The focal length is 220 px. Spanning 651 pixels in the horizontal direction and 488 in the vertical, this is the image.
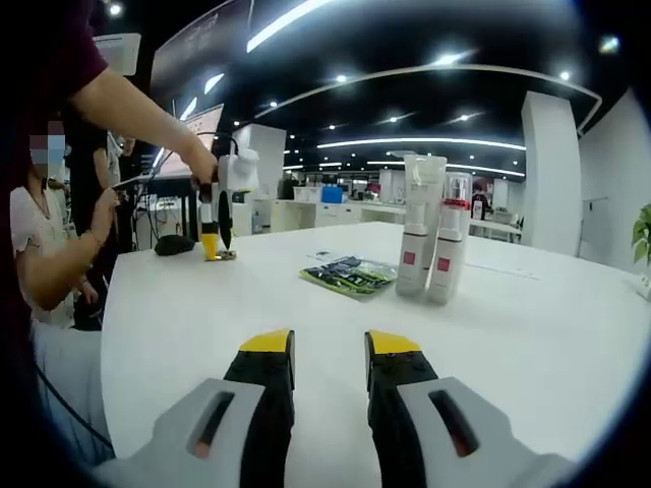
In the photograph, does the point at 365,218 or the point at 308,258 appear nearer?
the point at 308,258

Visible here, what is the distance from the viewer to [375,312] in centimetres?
22.9

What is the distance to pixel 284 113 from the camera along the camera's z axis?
410.0cm

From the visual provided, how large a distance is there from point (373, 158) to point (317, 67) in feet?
9.919

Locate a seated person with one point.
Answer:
(46, 234)

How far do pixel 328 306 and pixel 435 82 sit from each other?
3539mm

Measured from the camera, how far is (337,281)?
30.4 centimetres

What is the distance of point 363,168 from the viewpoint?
5219 mm

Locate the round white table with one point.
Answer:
(529, 315)

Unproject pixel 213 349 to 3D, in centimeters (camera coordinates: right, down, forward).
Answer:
(-9.8, 9.3, 14.3)

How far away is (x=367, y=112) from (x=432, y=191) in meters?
4.445

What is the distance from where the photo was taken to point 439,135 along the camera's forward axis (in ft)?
13.250

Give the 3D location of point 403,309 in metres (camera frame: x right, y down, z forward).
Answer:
(0.088, 0.085, 0.236)

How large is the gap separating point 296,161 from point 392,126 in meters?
2.623

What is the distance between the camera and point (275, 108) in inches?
145.05

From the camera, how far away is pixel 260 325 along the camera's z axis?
19.0 cm

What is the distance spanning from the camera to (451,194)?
0.243 m

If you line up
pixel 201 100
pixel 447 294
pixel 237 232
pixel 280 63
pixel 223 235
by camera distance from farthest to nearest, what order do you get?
pixel 201 100
pixel 280 63
pixel 237 232
pixel 223 235
pixel 447 294

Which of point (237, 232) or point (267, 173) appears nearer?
point (237, 232)
